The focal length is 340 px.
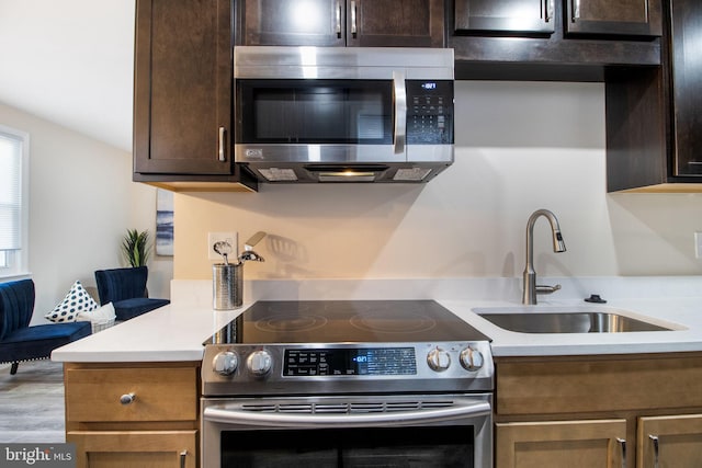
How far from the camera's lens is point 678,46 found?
4.46ft

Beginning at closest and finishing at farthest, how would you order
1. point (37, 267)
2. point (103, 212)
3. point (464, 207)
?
point (464, 207) < point (37, 267) < point (103, 212)

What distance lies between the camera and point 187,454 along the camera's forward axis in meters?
0.98

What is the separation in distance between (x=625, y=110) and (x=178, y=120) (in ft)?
6.28

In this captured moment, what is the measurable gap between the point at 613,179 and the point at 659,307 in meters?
0.61

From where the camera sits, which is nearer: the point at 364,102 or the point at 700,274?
the point at 364,102

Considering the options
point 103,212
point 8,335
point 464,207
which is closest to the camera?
point 464,207

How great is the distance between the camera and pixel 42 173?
148 inches

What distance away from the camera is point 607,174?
66.8 inches

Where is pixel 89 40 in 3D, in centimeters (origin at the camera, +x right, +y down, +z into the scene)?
(-172, -128, 225)

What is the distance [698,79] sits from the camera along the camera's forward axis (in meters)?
1.36

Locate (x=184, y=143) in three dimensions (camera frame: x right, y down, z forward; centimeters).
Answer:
(-62, -34, 128)

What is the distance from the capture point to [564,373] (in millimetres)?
1034

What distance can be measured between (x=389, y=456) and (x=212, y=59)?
1468mm

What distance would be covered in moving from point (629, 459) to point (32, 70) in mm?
4198

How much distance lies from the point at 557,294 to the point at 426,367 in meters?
1.06

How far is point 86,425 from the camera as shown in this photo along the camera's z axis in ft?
3.23

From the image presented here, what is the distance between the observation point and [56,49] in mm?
2367

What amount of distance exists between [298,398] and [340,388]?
0.12 meters

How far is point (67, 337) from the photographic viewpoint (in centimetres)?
288

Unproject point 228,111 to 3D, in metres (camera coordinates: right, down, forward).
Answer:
(-0.46, -0.46, 1.28)

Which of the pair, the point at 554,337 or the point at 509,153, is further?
the point at 509,153
